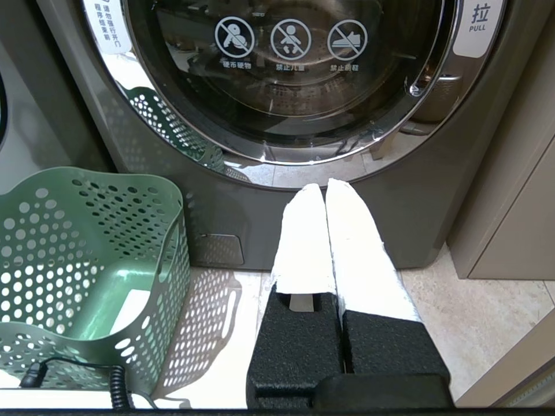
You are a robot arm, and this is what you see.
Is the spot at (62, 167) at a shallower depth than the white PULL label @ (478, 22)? no
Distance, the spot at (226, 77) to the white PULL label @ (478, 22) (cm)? approximately 33.2 cm
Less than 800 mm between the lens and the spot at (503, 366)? yes
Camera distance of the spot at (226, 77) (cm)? approximately 53.2 cm
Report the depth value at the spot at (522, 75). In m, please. approximately 0.568 m
